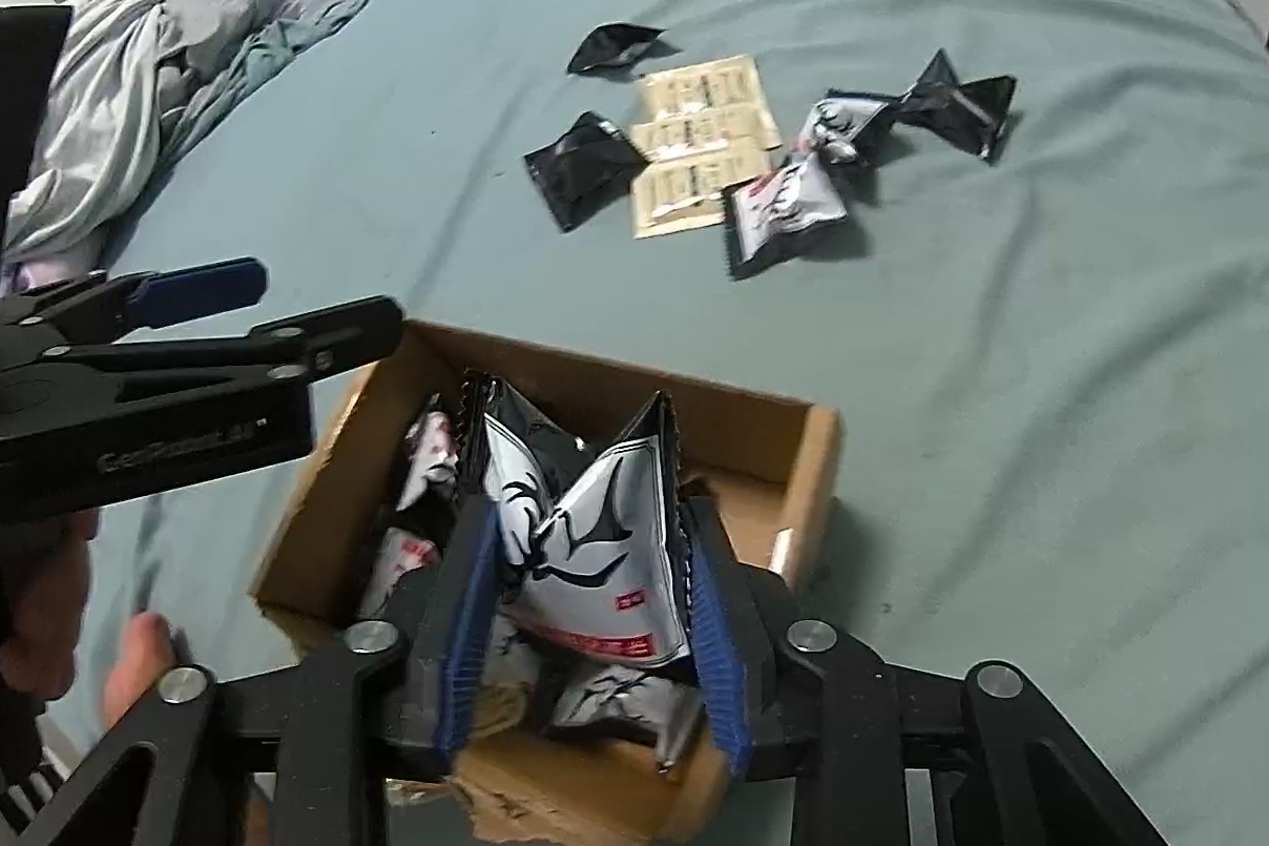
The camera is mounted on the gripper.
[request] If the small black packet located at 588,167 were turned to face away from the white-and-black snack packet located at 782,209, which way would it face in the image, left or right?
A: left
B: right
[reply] A
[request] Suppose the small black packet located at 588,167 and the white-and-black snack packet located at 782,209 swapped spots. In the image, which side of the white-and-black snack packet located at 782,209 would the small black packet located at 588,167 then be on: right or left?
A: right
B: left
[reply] A
